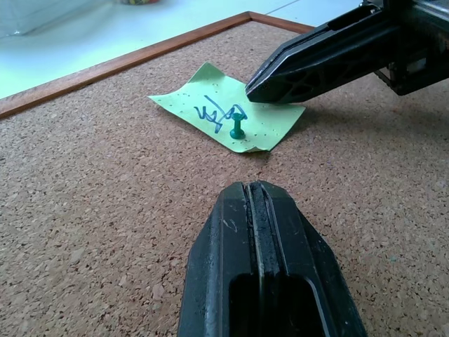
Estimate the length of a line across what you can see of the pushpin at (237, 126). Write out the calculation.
True span ≈ 1.4 cm
Opposite edges: (237, 113), (237, 138)
Span in the image = 138 - 113 = 25 px
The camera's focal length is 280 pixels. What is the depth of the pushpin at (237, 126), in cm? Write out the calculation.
Depth = focal length · true span / span in the image = 280 · 1.4 / 25 = 15.7 cm
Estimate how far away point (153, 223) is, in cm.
10.7
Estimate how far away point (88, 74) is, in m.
0.192
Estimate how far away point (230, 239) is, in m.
0.067
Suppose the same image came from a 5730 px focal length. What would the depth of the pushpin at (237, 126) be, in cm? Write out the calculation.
Depth = focal length · true span / span in the image = 5730 · 1.4 / 25 = 320.9 cm
